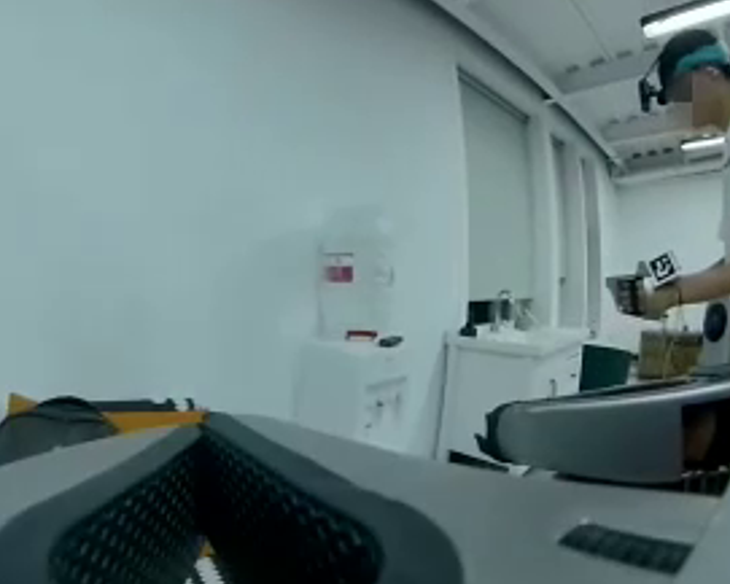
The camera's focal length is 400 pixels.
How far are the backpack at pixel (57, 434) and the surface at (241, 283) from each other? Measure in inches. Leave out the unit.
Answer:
30.9
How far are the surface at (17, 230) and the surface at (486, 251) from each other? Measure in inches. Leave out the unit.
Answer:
112.5
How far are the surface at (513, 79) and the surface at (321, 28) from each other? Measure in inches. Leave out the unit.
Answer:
87.3
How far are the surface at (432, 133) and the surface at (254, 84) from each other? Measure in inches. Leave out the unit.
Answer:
46.7
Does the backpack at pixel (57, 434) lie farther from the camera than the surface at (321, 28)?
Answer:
No
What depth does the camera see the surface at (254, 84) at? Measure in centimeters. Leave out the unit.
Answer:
136.8
